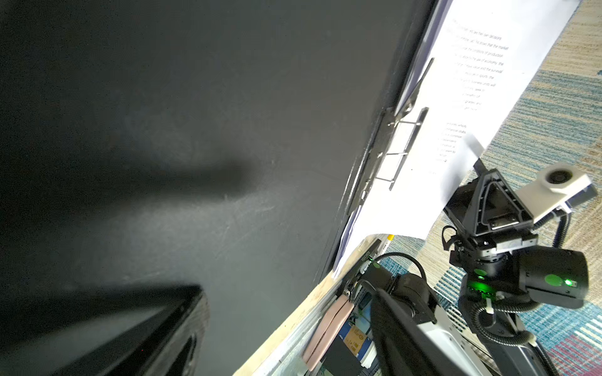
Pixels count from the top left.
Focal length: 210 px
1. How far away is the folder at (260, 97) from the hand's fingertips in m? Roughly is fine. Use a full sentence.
From the fingertips, the distance to the folder at (260, 97) comes to 0.08 metres.
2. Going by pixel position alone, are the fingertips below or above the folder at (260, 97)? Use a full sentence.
The fingertips appear below the folder at (260, 97) in the photo.
